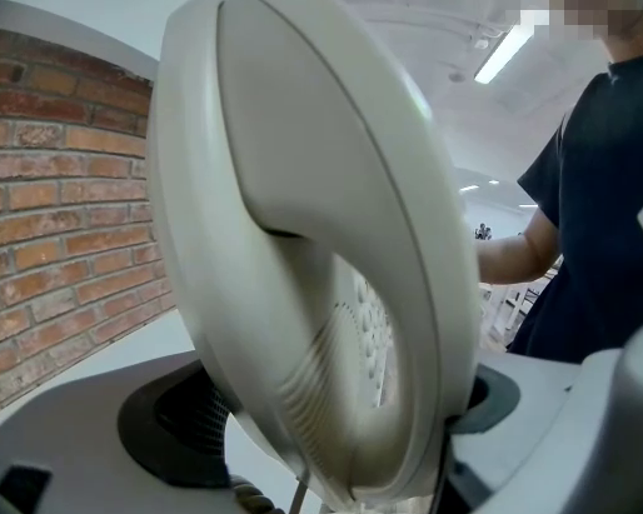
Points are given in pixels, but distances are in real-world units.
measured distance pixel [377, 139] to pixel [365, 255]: 4cm.
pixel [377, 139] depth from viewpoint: 5cm.
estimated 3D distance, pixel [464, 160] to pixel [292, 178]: 365cm.
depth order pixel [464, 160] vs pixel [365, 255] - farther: Pixel [464, 160].
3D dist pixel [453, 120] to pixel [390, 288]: 358cm.
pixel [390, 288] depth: 6cm.
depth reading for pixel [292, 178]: 6cm.
